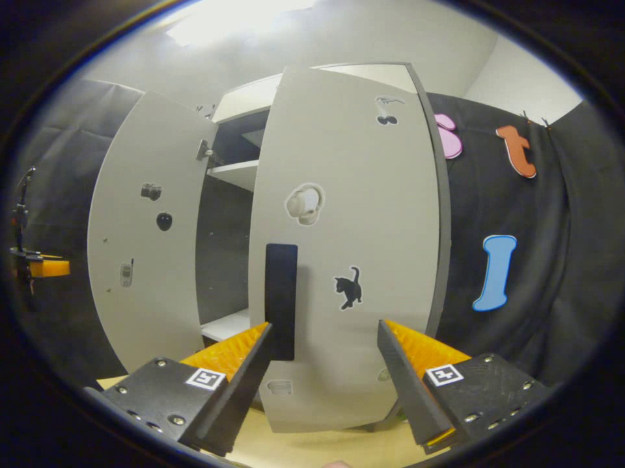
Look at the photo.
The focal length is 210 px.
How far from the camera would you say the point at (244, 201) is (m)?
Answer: 0.620 m
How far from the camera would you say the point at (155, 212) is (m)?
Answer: 0.327 m
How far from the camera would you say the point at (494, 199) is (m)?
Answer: 0.510 m
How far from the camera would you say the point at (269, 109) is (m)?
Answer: 0.405 m
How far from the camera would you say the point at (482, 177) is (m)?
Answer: 0.524 m
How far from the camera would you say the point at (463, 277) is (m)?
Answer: 0.548 m
